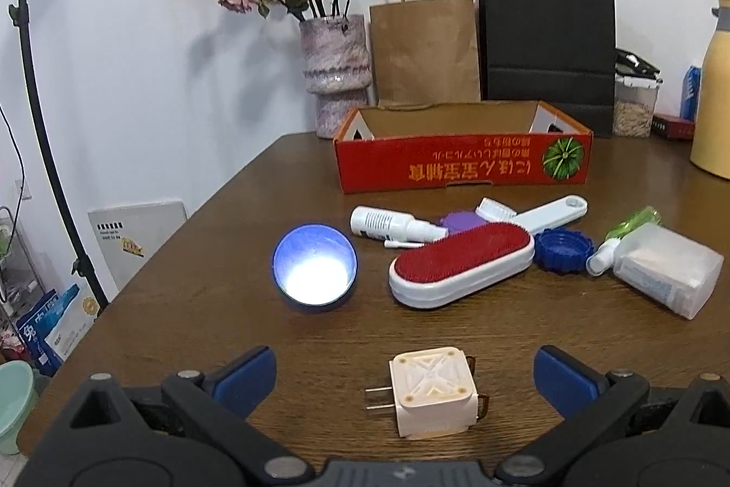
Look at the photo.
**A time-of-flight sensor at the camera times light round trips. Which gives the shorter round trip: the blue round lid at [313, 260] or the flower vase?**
The blue round lid.

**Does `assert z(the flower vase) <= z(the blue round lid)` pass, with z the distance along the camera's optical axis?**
No.

